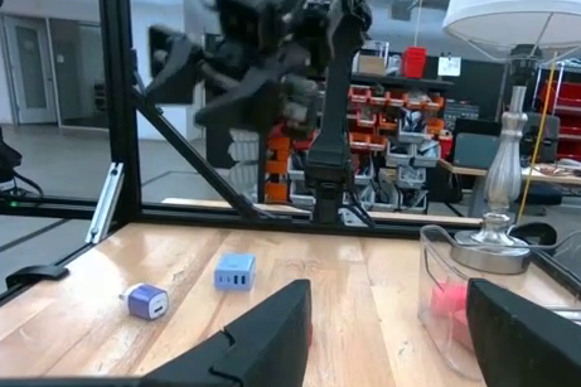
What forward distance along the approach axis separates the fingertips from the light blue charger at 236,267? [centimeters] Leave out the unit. 37.2
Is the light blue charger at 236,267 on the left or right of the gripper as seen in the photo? left
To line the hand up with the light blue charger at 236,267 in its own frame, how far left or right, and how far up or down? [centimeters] 15.5 left, 17.9 down
